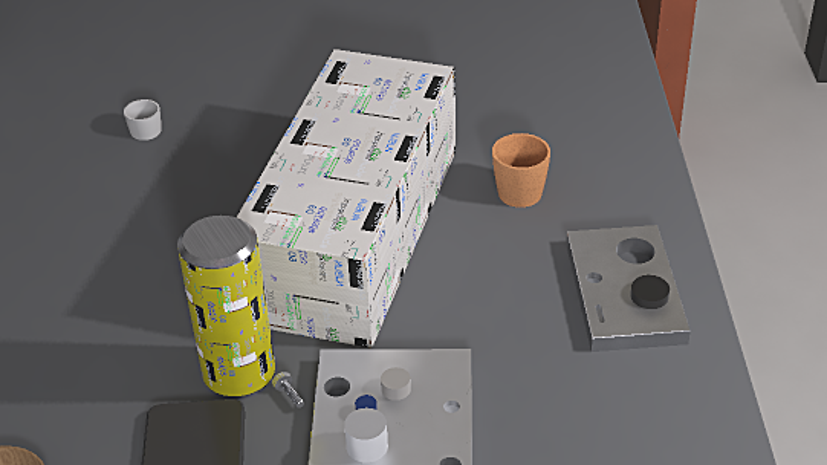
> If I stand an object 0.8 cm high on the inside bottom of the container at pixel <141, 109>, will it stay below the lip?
yes
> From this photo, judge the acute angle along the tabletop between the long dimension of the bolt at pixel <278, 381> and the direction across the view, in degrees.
58 degrees
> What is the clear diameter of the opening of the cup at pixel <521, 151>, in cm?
4.4 cm
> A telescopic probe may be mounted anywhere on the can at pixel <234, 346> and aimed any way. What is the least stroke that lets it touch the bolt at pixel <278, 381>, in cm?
0.4 cm
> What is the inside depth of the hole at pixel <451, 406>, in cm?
0.5 cm
